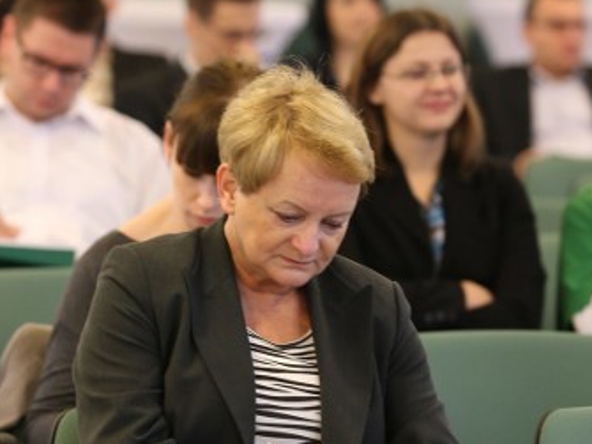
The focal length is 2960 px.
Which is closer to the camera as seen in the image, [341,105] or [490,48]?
[341,105]

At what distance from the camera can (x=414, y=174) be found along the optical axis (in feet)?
21.3

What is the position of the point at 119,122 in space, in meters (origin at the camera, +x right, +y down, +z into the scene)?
(-0.44, -0.24, 7.30)

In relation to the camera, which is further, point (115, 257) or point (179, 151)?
point (179, 151)

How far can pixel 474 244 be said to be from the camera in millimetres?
6461

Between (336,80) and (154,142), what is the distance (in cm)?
341

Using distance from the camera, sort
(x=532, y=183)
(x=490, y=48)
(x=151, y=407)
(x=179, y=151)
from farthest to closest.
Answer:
1. (x=490, y=48)
2. (x=532, y=183)
3. (x=179, y=151)
4. (x=151, y=407)

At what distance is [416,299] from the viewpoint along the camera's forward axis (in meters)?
6.32

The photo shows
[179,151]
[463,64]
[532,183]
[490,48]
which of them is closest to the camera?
[179,151]

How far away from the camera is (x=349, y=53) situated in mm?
11240

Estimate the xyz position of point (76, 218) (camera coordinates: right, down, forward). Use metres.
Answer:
(-0.52, -0.01, 7.07)

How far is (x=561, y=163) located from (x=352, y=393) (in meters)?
5.38

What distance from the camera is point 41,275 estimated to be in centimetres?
607

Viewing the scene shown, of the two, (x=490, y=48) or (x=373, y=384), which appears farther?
(x=490, y=48)

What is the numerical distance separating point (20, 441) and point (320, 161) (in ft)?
3.92

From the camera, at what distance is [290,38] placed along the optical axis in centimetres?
1397

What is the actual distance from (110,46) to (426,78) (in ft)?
13.6

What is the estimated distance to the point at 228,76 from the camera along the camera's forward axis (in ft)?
16.7

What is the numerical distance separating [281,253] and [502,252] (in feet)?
7.94

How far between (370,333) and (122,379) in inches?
15.4

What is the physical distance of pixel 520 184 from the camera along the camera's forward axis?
655cm

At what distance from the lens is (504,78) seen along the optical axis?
11.7 metres

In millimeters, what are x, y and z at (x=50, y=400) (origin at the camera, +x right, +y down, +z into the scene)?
(-400, 291, 4817)
